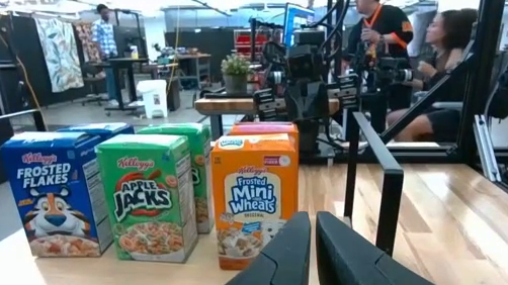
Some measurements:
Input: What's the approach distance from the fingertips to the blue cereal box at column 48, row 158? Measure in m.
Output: 0.194 meters from the fingertips.
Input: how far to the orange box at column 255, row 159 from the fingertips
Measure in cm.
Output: Estimated at 18.2 centimeters.
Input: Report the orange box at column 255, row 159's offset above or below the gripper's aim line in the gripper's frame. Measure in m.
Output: The gripper's vertical error to the orange box at column 255, row 159, expressed in its own frame, is 0.033 meters down.
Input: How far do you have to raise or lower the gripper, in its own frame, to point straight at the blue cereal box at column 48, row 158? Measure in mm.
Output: In the gripper's own frame, the vertical correction needed to align with the blue cereal box at column 48, row 158 is 38 millimeters down.
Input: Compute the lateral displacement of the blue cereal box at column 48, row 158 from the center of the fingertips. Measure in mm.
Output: 234 millimeters left to line up with the blue cereal box at column 48, row 158.
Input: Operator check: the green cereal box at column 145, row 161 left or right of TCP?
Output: Left, no doubt.
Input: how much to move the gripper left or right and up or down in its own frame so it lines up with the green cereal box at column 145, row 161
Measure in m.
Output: To line the gripper up with the green cereal box at column 145, row 161 in its own frame, it should move 0.139 meters left and 0.039 meters down.
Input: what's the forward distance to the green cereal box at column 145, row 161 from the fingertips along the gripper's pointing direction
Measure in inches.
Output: 7.4 inches in the pointing direction.
